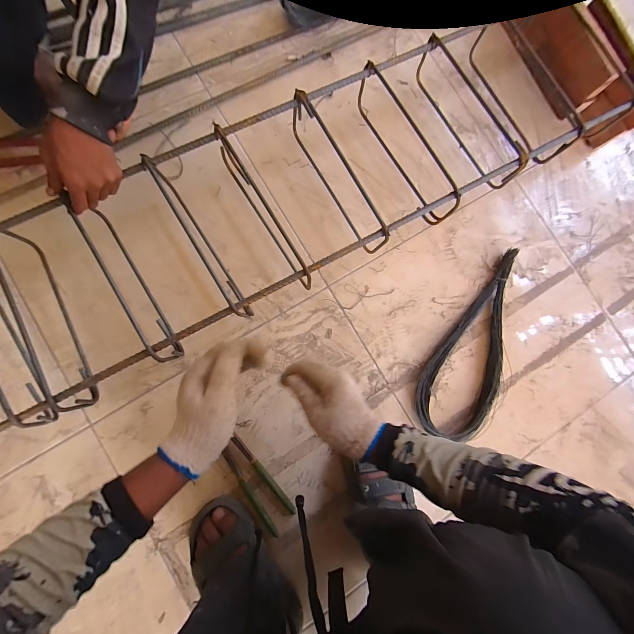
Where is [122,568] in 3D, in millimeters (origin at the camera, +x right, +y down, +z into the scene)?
(-329, 426, 474)

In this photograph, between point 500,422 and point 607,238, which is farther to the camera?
point 607,238

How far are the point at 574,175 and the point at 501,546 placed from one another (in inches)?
32.77

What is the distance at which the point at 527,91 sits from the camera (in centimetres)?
68.0

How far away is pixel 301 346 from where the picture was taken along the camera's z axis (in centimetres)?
55.7

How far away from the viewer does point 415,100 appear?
2.149ft

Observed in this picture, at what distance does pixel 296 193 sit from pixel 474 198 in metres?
0.394

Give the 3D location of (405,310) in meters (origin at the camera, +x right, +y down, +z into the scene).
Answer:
(0.184, -0.013, 0.582)

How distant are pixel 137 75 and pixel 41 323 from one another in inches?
17.91

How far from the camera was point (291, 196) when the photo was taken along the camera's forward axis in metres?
0.596

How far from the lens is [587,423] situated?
59.0 cm

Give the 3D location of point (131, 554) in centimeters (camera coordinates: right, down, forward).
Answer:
(-31.9, 40.8, 48.0)

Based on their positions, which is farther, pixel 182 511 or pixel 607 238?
pixel 607 238

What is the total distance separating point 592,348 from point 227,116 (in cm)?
93.2

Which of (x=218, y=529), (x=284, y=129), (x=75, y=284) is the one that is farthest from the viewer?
(x=284, y=129)

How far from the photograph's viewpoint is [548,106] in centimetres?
67.8

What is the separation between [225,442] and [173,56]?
2.652 ft

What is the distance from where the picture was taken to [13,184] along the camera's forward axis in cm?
55.2

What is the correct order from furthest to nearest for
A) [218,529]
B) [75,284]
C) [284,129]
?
[284,129], [75,284], [218,529]

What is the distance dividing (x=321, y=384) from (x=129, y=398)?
1.293 feet

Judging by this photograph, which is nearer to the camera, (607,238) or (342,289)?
(342,289)

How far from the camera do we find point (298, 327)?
0.561m

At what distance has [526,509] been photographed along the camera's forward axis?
259 millimetres
